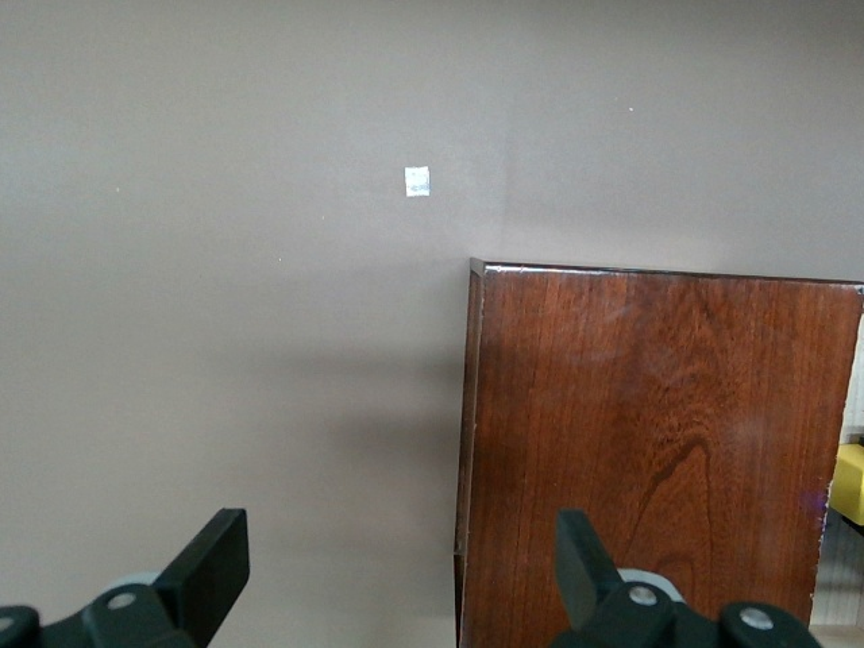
In the gripper's frame, the small pale square located at <416, 180> sits relative to its pointing line, up or down, at 18.3 cm up.
To be level with the small pale square located at <416, 180>, the gripper must still advance 39.2 cm.
